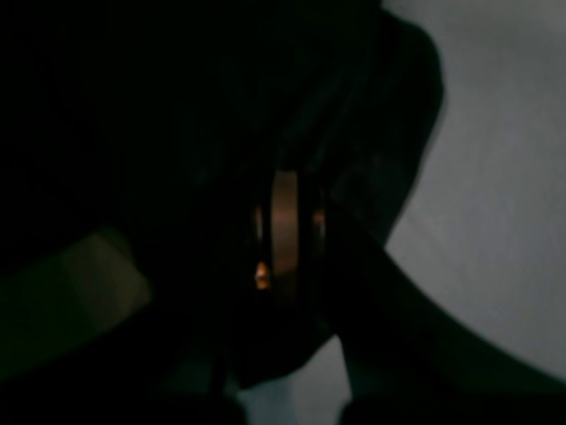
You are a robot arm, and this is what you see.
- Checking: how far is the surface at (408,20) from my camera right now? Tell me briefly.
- Its depth is about 150 mm.
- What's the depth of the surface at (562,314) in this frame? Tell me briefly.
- Roughly 163 mm from the viewpoint.
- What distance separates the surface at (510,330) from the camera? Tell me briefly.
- The camera is 167 mm from the surface at (510,330).
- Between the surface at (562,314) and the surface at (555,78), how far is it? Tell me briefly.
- It's about 121 mm.
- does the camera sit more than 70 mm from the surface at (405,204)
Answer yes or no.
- Yes
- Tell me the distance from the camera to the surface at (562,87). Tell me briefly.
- Roughly 150 mm from the viewpoint.
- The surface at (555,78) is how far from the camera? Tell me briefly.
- Close to 150 mm.
